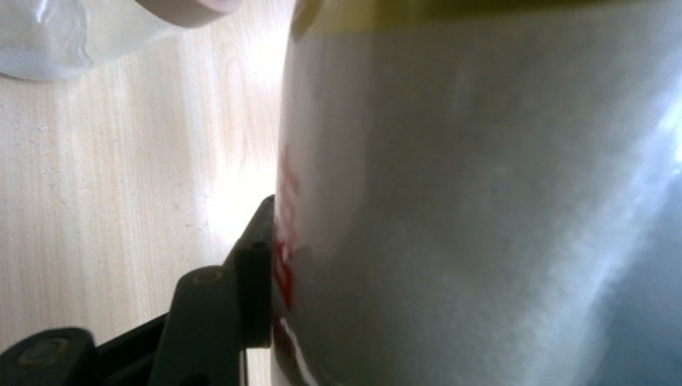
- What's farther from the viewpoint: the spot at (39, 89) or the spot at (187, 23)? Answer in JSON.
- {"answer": "spot at (39, 89)"}
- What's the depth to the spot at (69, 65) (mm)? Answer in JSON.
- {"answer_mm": 138}
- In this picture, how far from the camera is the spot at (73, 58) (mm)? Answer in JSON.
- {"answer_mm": 133}
